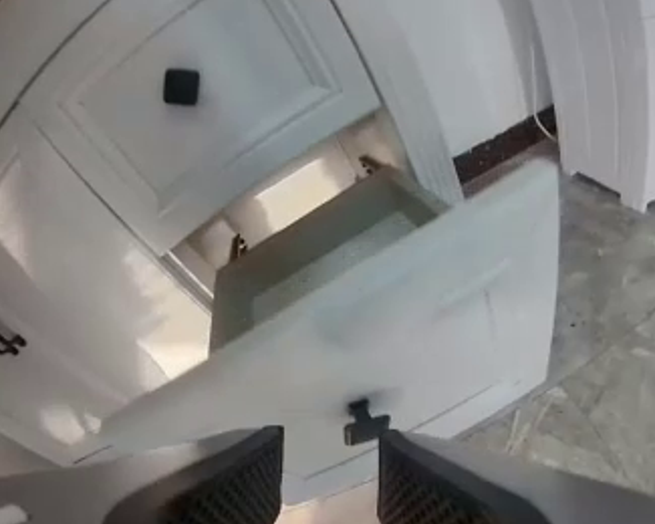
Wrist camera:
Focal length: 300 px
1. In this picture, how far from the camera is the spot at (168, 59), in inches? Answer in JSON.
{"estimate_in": 9.1}
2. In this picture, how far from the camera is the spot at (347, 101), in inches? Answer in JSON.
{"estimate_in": 11.0}
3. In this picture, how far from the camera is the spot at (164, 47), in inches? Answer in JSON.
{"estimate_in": 8.8}
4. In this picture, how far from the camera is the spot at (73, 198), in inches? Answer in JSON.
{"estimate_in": 10.5}
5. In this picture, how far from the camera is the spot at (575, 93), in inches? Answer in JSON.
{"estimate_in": 21.0}
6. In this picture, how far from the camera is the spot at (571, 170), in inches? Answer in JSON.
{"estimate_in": 26.9}
